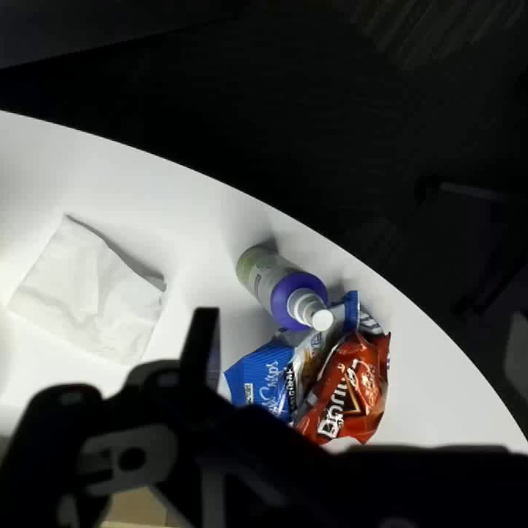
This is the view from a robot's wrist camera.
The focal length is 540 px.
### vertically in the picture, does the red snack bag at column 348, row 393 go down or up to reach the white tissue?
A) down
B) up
B) up

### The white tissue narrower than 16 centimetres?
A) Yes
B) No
A) Yes

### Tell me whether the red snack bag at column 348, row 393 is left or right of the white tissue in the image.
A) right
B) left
A) right

